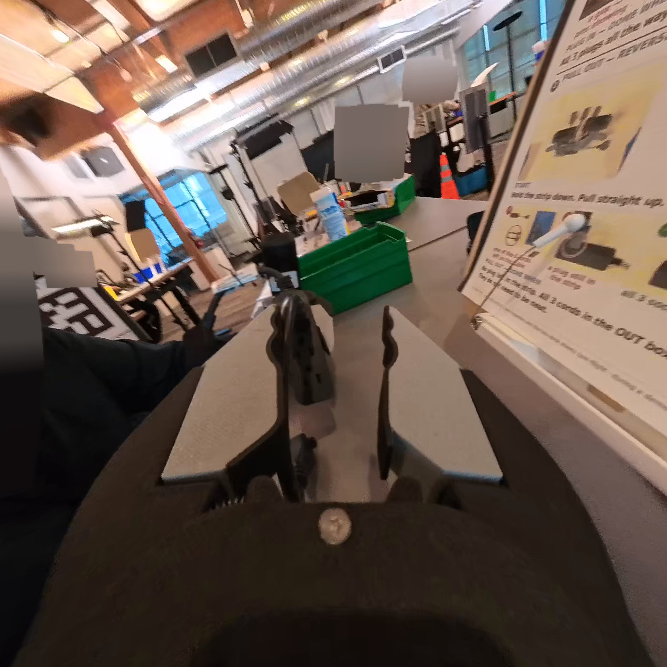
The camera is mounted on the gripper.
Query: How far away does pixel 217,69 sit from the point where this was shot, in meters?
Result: about 3.346 m
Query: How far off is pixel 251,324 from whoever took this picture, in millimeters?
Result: about 115 mm
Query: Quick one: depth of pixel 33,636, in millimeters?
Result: about 41 mm
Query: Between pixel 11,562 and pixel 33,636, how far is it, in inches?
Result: about 14.4 in
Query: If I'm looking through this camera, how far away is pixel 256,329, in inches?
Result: about 4.4 in
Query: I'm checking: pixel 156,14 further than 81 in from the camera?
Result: yes
